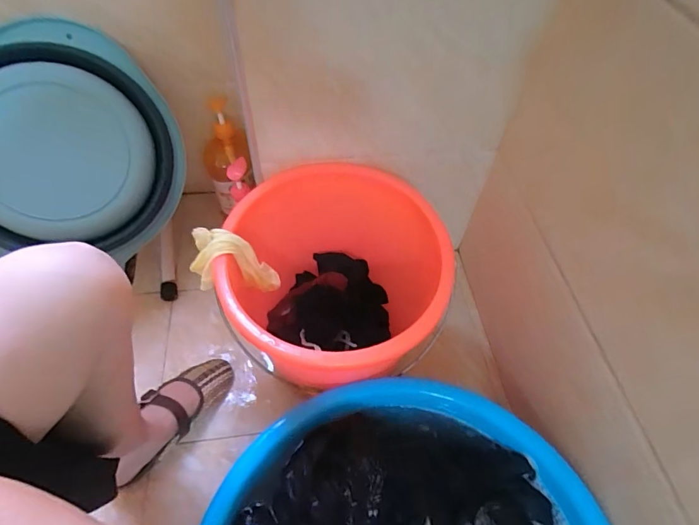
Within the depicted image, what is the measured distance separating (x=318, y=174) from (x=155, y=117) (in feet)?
1.003

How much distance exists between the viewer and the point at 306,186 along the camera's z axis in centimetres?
65.0

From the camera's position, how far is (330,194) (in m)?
0.659

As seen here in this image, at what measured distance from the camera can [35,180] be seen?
2.117 ft

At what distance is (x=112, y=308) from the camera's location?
14.21 inches

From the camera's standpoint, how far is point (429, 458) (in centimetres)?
55.8

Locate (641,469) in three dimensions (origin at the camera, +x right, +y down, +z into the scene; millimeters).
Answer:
(316, 224, 452)

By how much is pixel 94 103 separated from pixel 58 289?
475 mm

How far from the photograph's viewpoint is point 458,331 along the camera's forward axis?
31.19 inches

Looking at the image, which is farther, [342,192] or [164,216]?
[164,216]

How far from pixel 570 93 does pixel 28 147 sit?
0.806m

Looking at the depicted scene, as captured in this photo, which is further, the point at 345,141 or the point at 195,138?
the point at 195,138

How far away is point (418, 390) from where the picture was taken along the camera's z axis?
58.2 cm

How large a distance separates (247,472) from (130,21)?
28.85 inches

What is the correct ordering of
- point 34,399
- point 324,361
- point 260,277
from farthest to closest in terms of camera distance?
1. point 260,277
2. point 324,361
3. point 34,399

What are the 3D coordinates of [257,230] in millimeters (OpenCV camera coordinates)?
(-156, -55, 709)

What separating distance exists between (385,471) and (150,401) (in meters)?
0.387

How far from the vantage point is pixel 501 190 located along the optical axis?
2.458ft

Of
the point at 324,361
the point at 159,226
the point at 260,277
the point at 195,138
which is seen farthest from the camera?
the point at 195,138

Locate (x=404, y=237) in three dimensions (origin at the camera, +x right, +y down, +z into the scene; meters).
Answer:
(0.091, -0.041, 0.690)

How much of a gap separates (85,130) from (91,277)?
450mm

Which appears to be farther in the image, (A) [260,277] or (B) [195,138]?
(B) [195,138]

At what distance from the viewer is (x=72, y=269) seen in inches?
13.00
